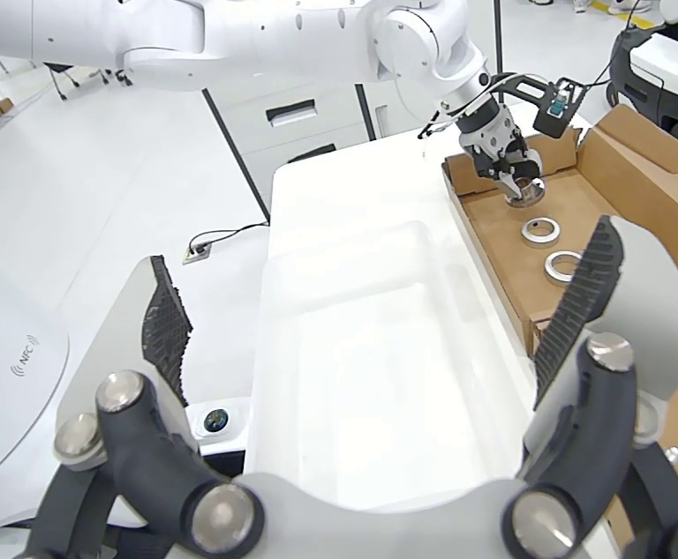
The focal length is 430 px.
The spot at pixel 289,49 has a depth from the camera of 17 inches.
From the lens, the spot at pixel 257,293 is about 61 inches away.
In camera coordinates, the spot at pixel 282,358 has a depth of 21 inches.
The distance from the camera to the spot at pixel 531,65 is 95 inches.
